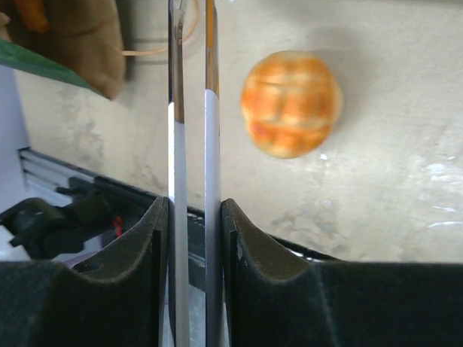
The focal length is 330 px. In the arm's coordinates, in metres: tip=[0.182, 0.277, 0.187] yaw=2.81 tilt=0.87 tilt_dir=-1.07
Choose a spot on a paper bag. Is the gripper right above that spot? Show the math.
Paper bag: pixel (73, 55)
Going straight down, the gripper lands at: (312, 146)
Offset right in the picture ≈ -0.294 m
Offset up in the picture ≈ 0.063 m
Picture right, in the arm's axes = (cos(yaw), sin(yaw)) = (cos(2.81), sin(2.81)) = (-0.946, 0.326)
Picture up, in the arm's axes = (-sin(yaw), cos(yaw)) = (-0.326, -0.946)
Move = offset right × picture right + offset up × picture up = -0.294 × (-0.946, 0.326) + 0.063 × (-0.326, -0.946) = (0.258, -0.155) m
Target = tip + move = (0.182, 0.277) + (0.258, -0.155) = (0.440, 0.122) m
Length of the move = √(0.258² + (-0.155)²) = 0.301 m
Lined up (within 0.02 m)? 0.301 ≥ 0.02, so no
